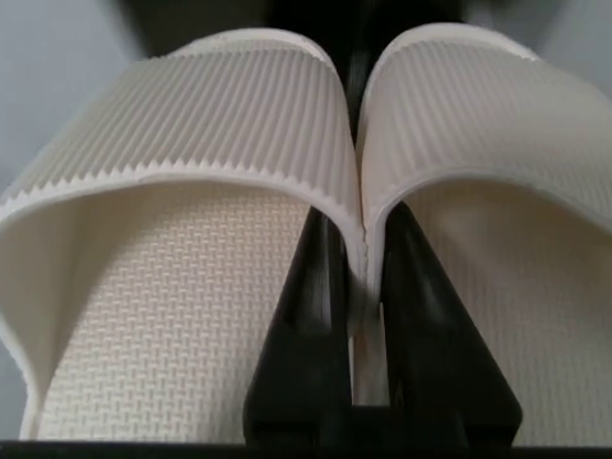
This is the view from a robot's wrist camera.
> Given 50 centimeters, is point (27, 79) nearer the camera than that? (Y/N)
Y.
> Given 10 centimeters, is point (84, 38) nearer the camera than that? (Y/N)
N.
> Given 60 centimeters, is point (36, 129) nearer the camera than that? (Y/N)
Y.
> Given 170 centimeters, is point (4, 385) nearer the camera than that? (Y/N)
Y.
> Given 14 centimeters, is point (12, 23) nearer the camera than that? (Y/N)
N.
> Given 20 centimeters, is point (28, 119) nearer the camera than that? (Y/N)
N.
